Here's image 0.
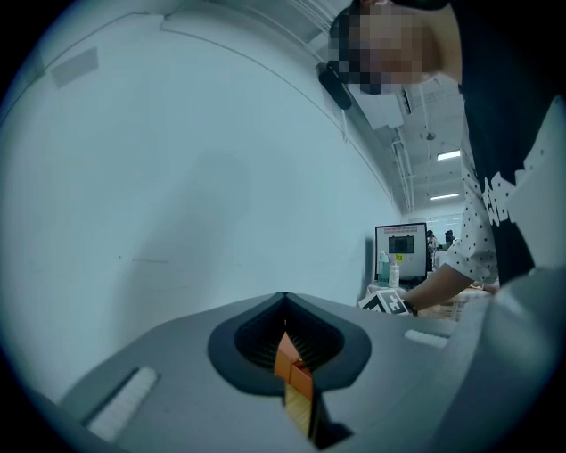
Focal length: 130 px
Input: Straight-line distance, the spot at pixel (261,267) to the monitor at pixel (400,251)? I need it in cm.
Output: 107.5 centimetres
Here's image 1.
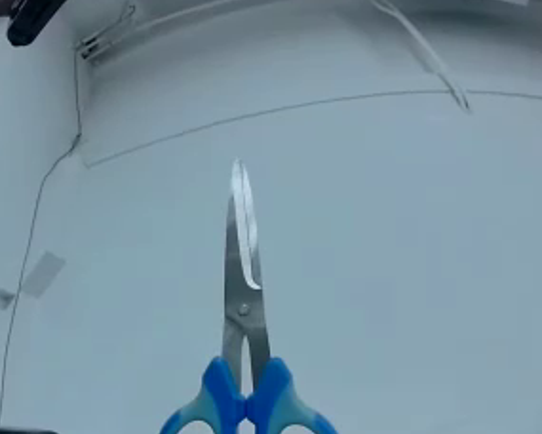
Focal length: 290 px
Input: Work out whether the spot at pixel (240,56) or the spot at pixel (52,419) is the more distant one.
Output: the spot at pixel (240,56)
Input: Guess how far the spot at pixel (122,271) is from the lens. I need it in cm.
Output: 90.4 centimetres
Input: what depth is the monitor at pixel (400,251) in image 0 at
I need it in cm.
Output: 85.4 centimetres
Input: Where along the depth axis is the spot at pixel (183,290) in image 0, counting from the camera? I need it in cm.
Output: 29.3 centimetres
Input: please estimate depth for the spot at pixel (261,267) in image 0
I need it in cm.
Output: 45.5 centimetres
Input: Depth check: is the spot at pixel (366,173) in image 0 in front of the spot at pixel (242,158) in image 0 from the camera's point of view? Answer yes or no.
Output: no
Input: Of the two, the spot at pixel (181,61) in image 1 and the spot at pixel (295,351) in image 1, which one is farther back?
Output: the spot at pixel (181,61) in image 1
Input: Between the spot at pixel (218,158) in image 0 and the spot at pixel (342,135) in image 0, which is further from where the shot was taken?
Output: the spot at pixel (342,135) in image 0
